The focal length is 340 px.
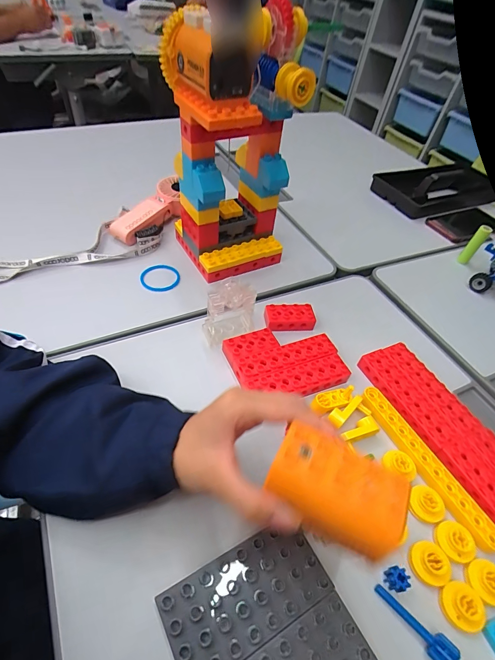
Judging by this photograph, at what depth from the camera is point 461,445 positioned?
0.349m

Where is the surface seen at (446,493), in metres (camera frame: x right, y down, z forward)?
(0.189, 0.156, 0.326)

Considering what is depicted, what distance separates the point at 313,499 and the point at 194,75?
0.407 m

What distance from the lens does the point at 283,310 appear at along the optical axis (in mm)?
455

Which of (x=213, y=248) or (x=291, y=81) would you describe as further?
(x=213, y=248)

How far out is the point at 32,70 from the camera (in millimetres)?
1254

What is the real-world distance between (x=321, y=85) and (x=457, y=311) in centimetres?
236.6

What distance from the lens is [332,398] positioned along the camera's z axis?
379 millimetres

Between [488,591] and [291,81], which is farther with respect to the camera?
[291,81]

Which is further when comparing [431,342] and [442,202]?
[442,202]

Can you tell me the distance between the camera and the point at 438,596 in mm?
274

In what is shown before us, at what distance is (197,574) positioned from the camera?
0.260 m

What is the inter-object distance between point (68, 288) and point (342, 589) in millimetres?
508

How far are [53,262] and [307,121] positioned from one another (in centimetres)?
100.8

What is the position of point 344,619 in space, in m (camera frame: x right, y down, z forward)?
(0.073, 0.218, 0.250)

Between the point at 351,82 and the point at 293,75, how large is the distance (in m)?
2.187

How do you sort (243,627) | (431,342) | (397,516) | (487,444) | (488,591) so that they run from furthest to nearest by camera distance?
(431,342) → (487,444) → (488,591) → (243,627) → (397,516)

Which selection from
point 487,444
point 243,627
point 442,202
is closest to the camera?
point 243,627

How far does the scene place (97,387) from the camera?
0.302m

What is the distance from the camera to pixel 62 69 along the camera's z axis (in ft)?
4.290

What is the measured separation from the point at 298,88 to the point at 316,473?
378 millimetres

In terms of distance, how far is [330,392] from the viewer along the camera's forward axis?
1.268 feet

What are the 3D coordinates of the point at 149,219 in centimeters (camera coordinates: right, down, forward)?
(-15.6, -17.6, 54.4)
